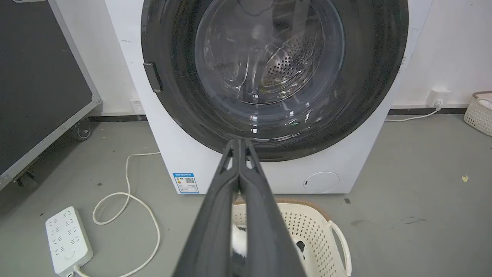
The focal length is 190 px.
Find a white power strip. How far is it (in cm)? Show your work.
Position in the image: (70, 249)
Edges: (50, 249), (86, 235)
Size in pixels = sqrt((86 - 50)**2 + (249 - 235)**2) = 39 px
Real size ~ 11.3 cm
Distance = focal length * real size / size in pixels = 190 * 11.3 / 39 = 55.1 cm
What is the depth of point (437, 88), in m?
0.961
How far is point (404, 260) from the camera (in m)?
0.497
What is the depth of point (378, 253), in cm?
51.7
